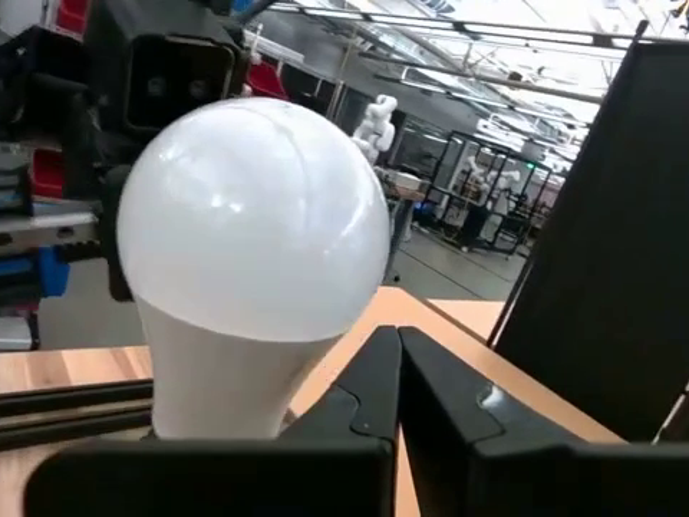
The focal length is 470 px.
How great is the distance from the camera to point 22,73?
255 millimetres

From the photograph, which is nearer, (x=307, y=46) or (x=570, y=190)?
(x=570, y=190)

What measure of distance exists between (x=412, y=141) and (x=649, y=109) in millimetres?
4870

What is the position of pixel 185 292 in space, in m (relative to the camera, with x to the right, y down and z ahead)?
(-0.030, 0.006, 0.087)

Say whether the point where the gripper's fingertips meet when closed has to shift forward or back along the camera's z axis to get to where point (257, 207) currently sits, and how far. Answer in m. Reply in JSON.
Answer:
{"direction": "back", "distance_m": 0.019}

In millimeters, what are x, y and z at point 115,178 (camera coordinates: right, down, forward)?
(-90, -31, 182)

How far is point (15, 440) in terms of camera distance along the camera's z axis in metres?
0.50

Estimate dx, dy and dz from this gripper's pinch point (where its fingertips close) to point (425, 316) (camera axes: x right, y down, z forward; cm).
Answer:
(21.8, 14.6, 120.2)

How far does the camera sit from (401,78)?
567.6 centimetres

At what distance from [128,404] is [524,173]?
19.565 ft

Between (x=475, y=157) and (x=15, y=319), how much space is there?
5299mm

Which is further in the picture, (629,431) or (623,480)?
(629,431)

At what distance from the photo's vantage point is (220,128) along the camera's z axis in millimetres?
94

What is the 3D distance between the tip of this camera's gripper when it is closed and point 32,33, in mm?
271

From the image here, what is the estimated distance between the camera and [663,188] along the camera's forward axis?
1.04 metres

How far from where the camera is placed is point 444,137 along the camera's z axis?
584.8 cm

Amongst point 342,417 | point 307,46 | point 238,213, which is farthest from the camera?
point 307,46

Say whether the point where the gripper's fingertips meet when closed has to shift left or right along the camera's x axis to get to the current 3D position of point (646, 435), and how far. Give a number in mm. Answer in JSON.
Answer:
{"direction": "right", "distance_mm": 646}

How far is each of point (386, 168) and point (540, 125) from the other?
3.07 metres

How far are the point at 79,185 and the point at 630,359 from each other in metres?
1.17

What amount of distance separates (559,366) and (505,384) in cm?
19.3

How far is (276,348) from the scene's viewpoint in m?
0.09

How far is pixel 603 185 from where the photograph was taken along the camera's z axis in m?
1.16

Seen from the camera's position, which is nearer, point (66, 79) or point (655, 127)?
point (66, 79)

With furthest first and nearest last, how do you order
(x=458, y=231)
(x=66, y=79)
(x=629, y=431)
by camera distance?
(x=458, y=231) > (x=629, y=431) > (x=66, y=79)

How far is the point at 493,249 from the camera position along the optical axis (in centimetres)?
613.1

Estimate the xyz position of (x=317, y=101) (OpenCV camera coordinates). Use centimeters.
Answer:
(-26.8, -159.8, 471.0)
